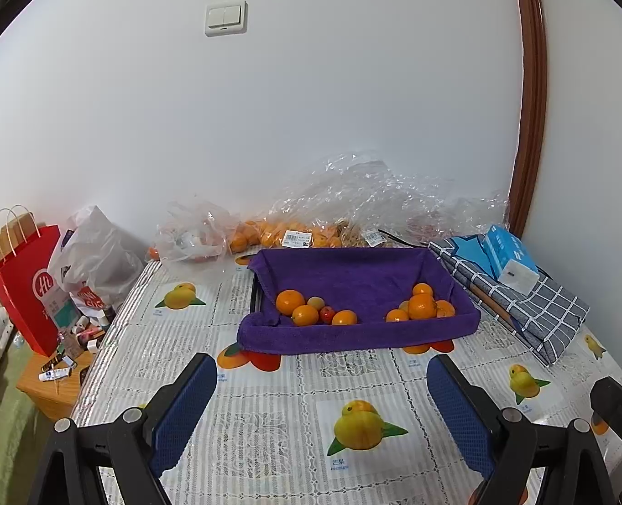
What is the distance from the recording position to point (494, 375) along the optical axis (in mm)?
293

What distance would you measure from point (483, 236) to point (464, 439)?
0.644 meters

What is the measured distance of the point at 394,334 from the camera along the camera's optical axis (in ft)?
1.125

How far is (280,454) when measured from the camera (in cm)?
21.9

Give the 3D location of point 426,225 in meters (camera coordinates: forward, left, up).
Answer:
(0.620, -0.270, 0.068)

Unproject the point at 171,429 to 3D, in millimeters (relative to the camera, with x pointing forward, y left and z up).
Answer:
(66, 44, -53)

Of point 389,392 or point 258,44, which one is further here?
point 258,44

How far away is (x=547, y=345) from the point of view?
0.290 m

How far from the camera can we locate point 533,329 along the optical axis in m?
0.318

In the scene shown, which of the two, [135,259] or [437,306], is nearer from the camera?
[437,306]

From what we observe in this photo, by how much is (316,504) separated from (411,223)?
581 millimetres

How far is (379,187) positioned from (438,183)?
6.85 inches

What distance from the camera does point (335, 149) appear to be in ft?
1.991

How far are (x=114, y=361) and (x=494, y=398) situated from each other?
51.3 cm

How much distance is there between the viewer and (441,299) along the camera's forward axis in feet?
1.383

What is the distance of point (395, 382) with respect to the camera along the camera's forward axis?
29.9 cm

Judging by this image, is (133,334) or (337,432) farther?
(133,334)

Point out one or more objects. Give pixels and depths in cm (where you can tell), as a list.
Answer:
- red paper bag (25, 291)
- folded checked cloth (523, 300)
- blue tissue pack (509, 257): 42.4 cm
- purple towel (349, 273): 50.5 cm
- small red fruit (326, 313): 38.1 cm
